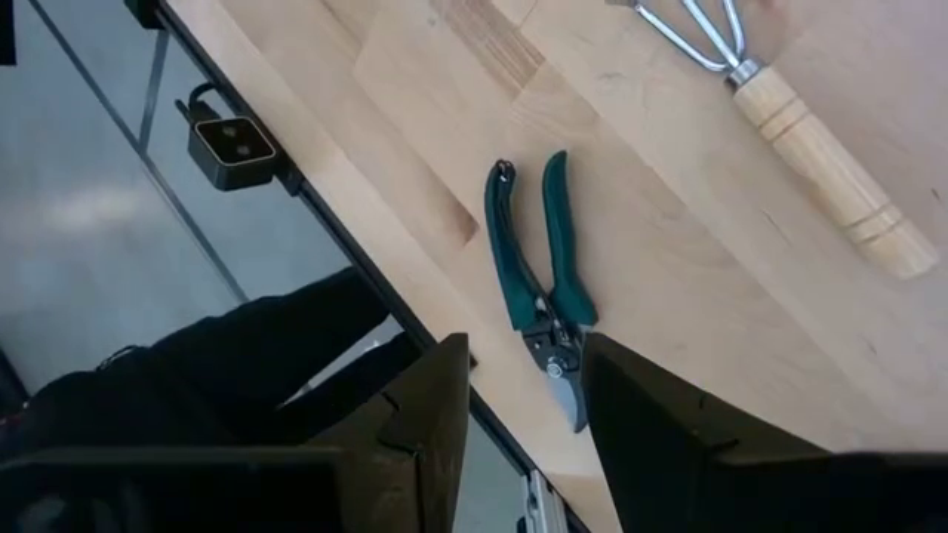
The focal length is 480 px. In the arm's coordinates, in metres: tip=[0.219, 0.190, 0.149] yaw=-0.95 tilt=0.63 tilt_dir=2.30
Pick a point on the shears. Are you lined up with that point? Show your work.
Shears: pixel (541, 302)
Going straight down, the gripper lands at: (689, 204)
Error right in the picture: about -0.063 m
Error up in the picture: about -0.062 m
Picture right, in the arm's axes = (cos(yaw), sin(yaw)) = (cos(-0.95), sin(-0.95)) = (0.582, -0.813)
Picture up, in the arm's axes = (-sin(yaw), cos(yaw)) = (0.813, 0.582)
Move = error right * picture right + error up * picture up = -0.063 * (0.582, -0.813) + (-0.062) * (0.813, 0.582) = (-0.087, 0.015) m
Goal = tip + move = (0.219, 0.190) + (-0.087, 0.015) = (0.132, 0.205) m
Length of the move = sqrt((-0.087)^2 + 0.015^2) = 0.088 m
Lined up (within 0.02 m)? 0.088 >= 0.02, so no
